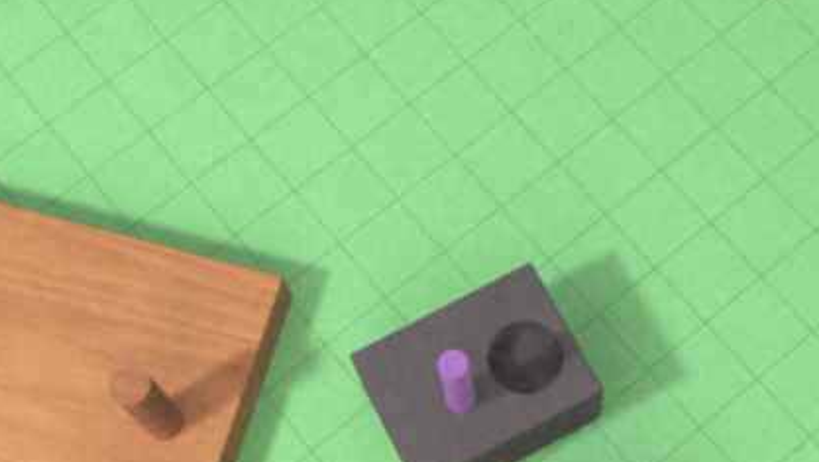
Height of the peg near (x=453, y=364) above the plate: 0.046m
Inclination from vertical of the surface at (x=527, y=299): 90°
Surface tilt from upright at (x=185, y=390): 90°
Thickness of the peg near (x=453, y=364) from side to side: 0.010m
